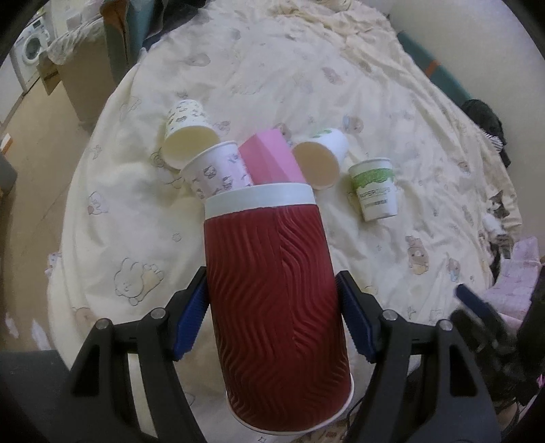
Depth to the spot at pixel (x=284, y=117), please. Report lengths in cm. -> 32.2
If I'm looking through this camera, how far away is the spot at pixel (x=150, y=231) in cm? -> 20.0
Identify whichever of the spot at pixel (x=379, y=199) and the spot at pixel (x=276, y=389) lies farther from the camera. -> spot at pixel (x=379, y=199)
Is the spot at pixel (x=251, y=103) at a shallower depth than the spot at pixel (x=135, y=91)? (Y/N) -> N
